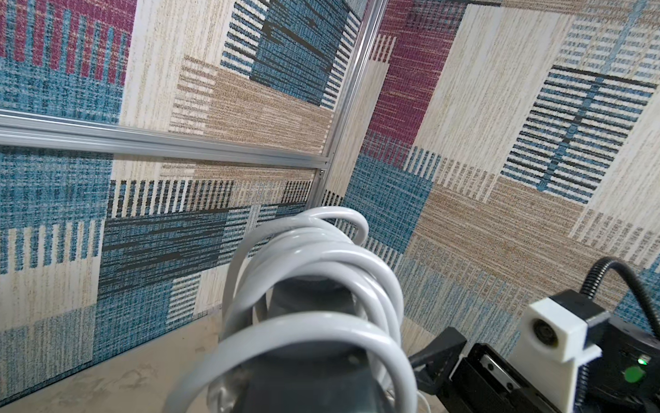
Prompt: From where this photo was taken, how far away is pixel (283, 167), in inches? Answer in a sentence.
Response: It's 29.5 inches away.

Prompt: In the actual world, pixel (283, 167) is how far from pixel (57, 61), in inches? Tell me briefly.
Response: 18.5 inches or so.

Prompt: Give an estimate of the distance between pixel (221, 241) and pixel (426, 282). Answer in inches. Tell me briefly.
Response: ~20.0 inches

Prompt: Tell me how far into the scene pixel (57, 61) sits, measured from the camera. Answer in inches. Answer in a sentence.
Response: Its depth is about 12.6 inches.

Prompt: Can you see whether pixel (161, 45) or pixel (582, 47) is farther from the camera? Tell me briefly.
Response: pixel (582, 47)

Prompt: Which is at a greater distance from the camera, pixel (159, 32) or pixel (221, 241)? Answer in a sentence.
Response: Pixel (221, 241) is more distant.

Prompt: In this picture, how far from the camera is pixel (426, 282), in inches? Answer in a sentence.
Response: I'd estimate 30.7 inches.

